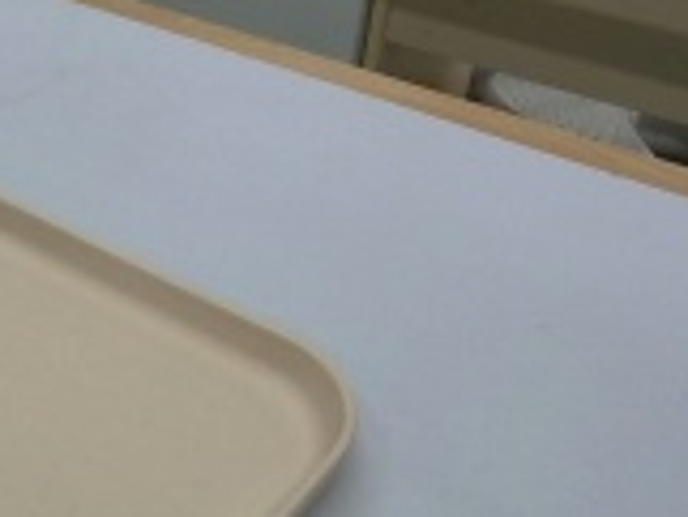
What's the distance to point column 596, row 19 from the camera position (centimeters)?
around 139.5 centimeters
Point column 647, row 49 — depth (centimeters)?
around 138.5 centimeters
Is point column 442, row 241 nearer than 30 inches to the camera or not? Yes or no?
yes
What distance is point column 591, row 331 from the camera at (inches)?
around 12.4 inches
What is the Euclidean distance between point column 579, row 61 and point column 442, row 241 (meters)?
around 1.165 meters
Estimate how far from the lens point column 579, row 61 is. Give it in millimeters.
around 1436 millimeters
